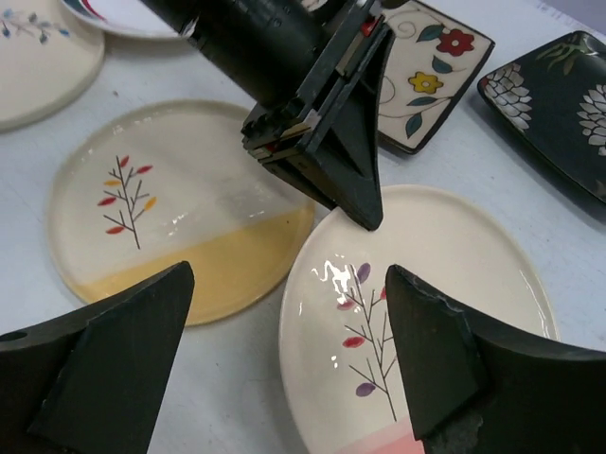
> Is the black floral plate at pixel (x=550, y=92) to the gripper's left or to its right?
Confirmed: right.
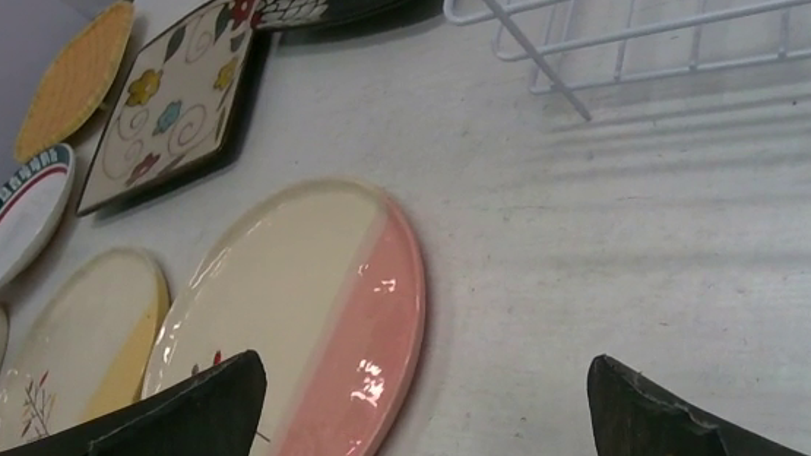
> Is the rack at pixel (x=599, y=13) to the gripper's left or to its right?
Confirmed: right.
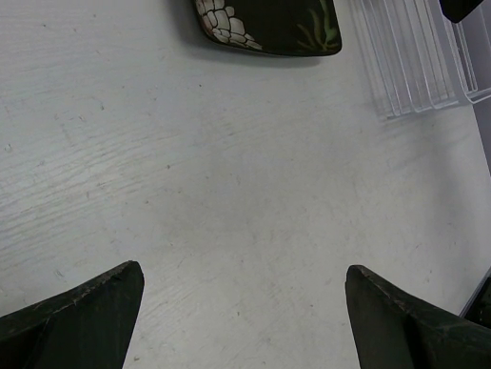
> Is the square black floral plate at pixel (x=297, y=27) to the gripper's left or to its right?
Confirmed: right.
